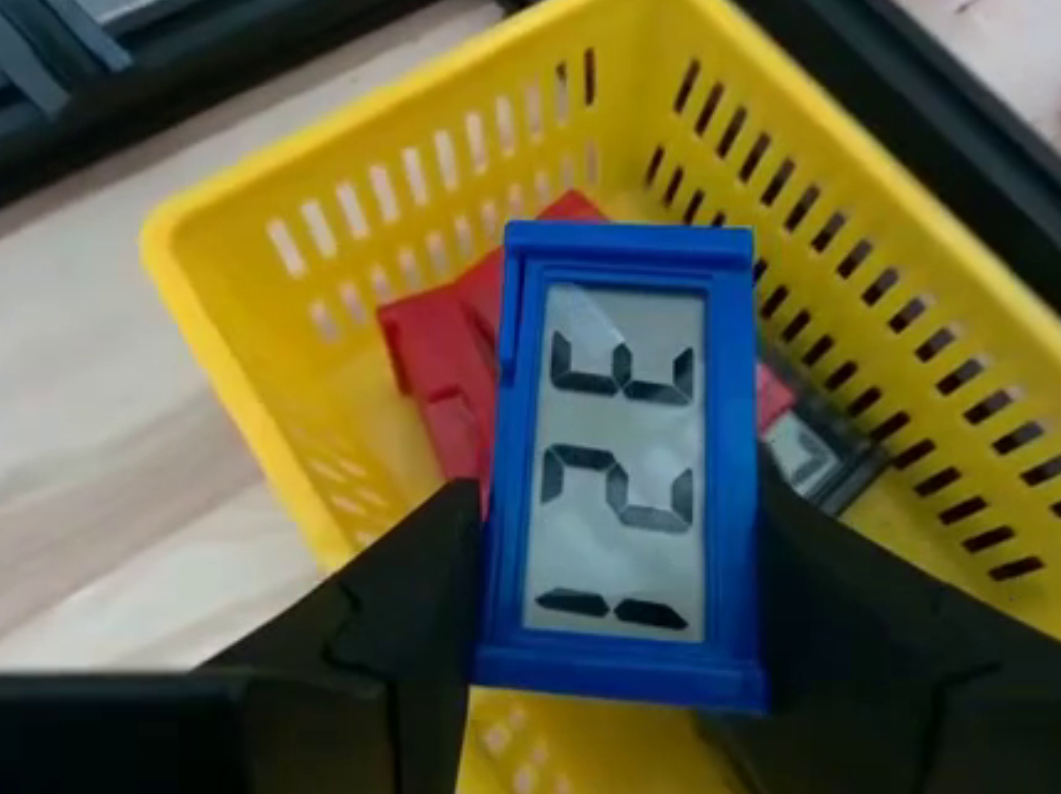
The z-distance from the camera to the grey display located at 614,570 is 10.3 cm.
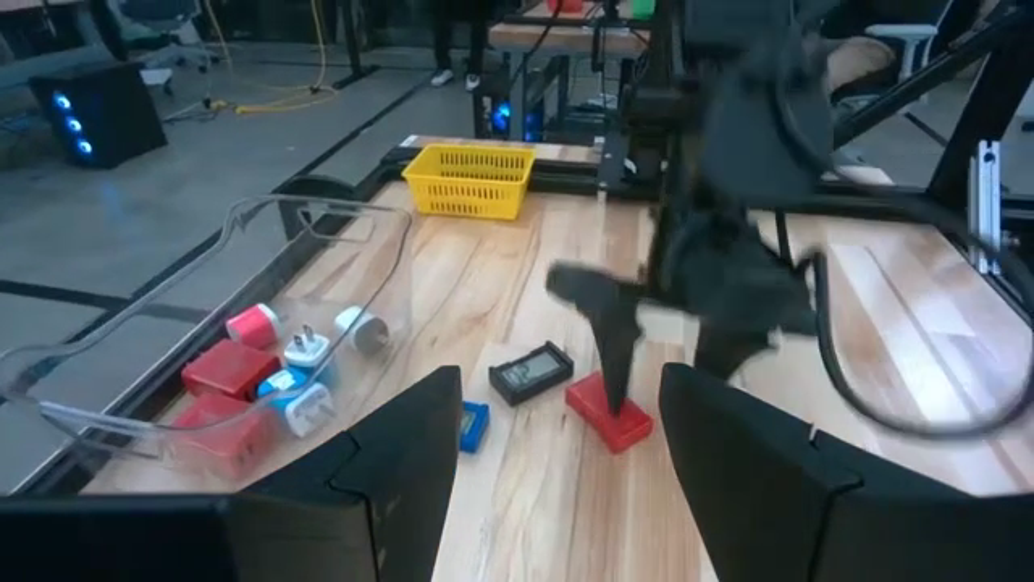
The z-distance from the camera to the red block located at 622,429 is 37.5 cm.
